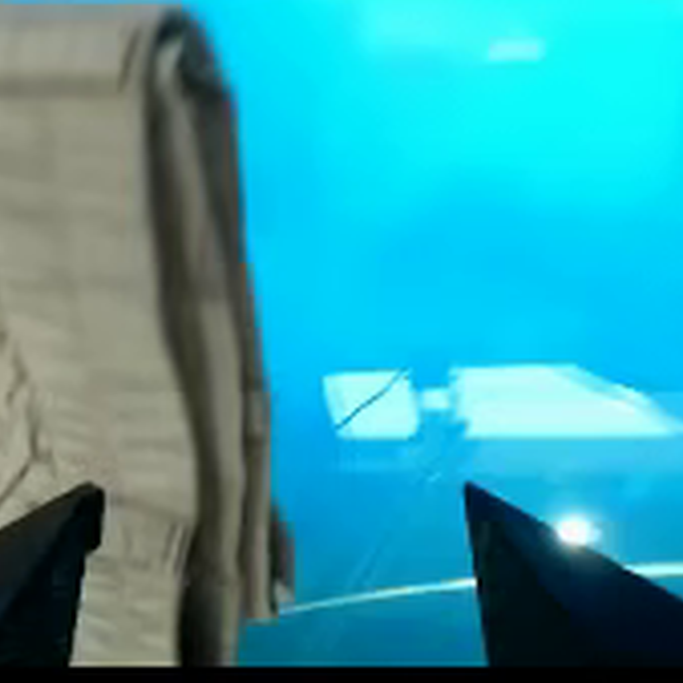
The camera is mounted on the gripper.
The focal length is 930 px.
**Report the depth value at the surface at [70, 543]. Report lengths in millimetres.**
170 millimetres.

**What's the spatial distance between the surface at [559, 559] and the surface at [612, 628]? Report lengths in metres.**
0.025 metres.

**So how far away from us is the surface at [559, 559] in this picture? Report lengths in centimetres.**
16.7 centimetres.

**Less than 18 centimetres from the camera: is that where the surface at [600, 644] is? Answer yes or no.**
Yes.

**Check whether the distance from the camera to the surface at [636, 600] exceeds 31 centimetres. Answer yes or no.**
No.

